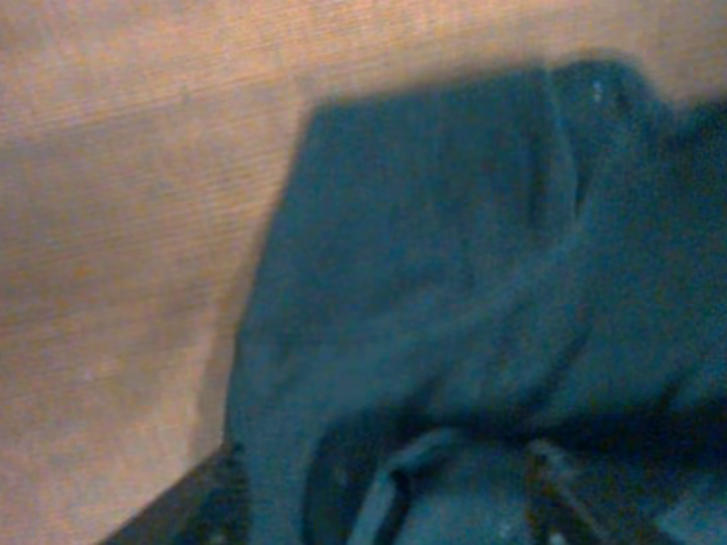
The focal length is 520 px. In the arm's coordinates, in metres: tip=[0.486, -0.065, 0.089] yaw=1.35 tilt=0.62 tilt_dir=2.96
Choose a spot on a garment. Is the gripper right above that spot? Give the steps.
Garment: pixel (577, 266)
Going straight down, the gripper lands at: (395, 421)
Gap right in the picture ≈ 0.070 m
Gap up in the picture ≈ 0.059 m
Picture right, in the arm's axes = (cos(yaw), sin(yaw)) = (cos(1.35), sin(1.35)) = (0.219, 0.976)
Picture up, in the arm's axes = (-sin(yaw), cos(yaw)) = (-0.976, 0.219)
Move = gap right × picture right + gap up × picture up = 0.070 × (0.219, 0.976) + 0.059 × (-0.976, 0.219) = (-0.042, 0.081) m
Target = tip + move = (0.486, -0.065) + (-0.042, 0.081) = (0.444, 0.016) m
Length of the move = √((-0.042)² + 0.081²) = 0.091 m
Lined up (within 0.02 m)? 0.091 ≥ 0.02, so no
